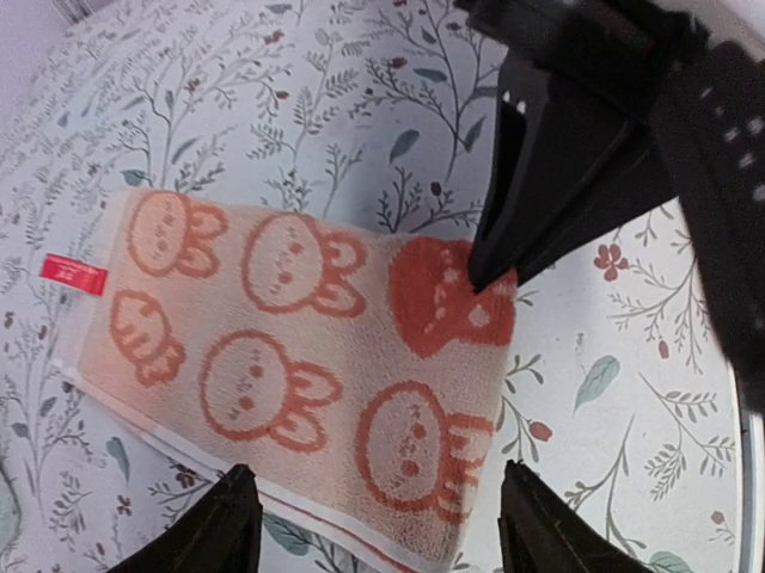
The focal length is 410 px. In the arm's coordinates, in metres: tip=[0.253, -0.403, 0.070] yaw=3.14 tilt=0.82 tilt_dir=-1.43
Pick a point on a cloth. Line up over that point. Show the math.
Cloth: at (295, 346)
Spot straight below the gripper: (402, 468)
Gap right in the picture ≈ -0.046 m
Gap up in the picture ≈ 0.050 m
Picture right, in the arm's axes = (cos(yaw), sin(yaw)) = (cos(3.14), sin(3.14)) = (-1.000, 0.002)
Picture up, in the arm's axes = (-sin(yaw), cos(yaw)) = (-0.002, -1.000)
Move = gap right × picture right + gap up × picture up = -0.046 × (-1.000, 0.002) + 0.050 × (-0.002, -1.000) = (0.046, -0.050) m
Goal = tip + move = (0.253, -0.403) + (0.046, -0.050) = (0.299, -0.453) m
Length of the move = √(0.046² + (-0.050)²) = 0.068 m
Already lined up (within 0.02 m)? 0.068 ≥ 0.02, so no
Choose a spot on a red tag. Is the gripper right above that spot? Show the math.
Red tag: at (73, 273)
Spot straight below the gripper: (402, 468)
Gap right in the picture ≈ -0.185 m
Gap up in the picture ≈ 0.088 m
Picture right, in the arm's axes = (cos(yaw), sin(yaw)) = (cos(3.14), sin(3.14)) = (-1.000, 0.002)
Picture up, in the arm's axes = (-sin(yaw), cos(yaw)) = (-0.002, -1.000)
Move = gap right × picture right + gap up × picture up = -0.185 × (-1.000, 0.002) + 0.088 × (-0.002, -1.000) = (0.185, -0.088) m
Goal = tip + move = (0.253, -0.403) + (0.185, -0.088) = (0.438, -0.491) m
Length of the move = √(0.185² + (-0.088)²) = 0.205 m
Lined up (within 0.02 m)? 0.205 ≥ 0.02, so no
